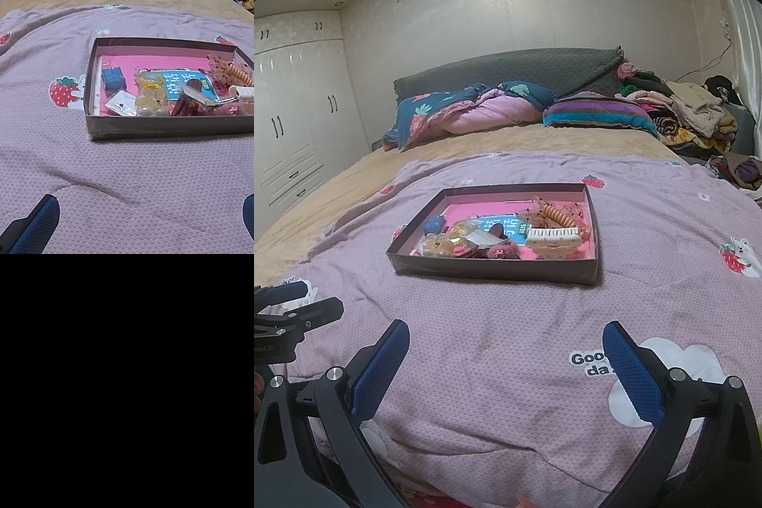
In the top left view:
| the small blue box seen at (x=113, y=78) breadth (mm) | 32 |
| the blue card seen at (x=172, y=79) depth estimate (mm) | 370 |
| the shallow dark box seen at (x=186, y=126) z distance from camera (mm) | 272 |
